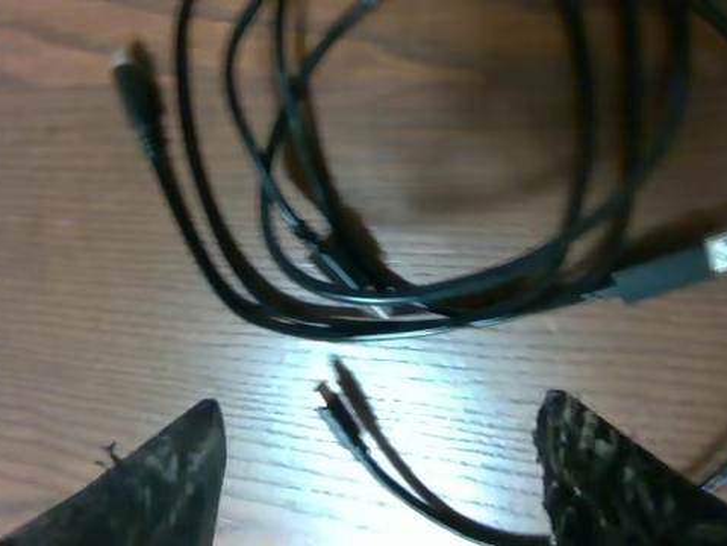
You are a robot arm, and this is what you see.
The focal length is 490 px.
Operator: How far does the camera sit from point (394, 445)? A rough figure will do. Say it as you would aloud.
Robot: One hundred eighty-eight millimetres.
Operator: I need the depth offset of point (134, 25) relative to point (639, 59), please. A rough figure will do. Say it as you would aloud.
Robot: Thirty-one millimetres.
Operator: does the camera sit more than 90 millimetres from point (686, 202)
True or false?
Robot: True.
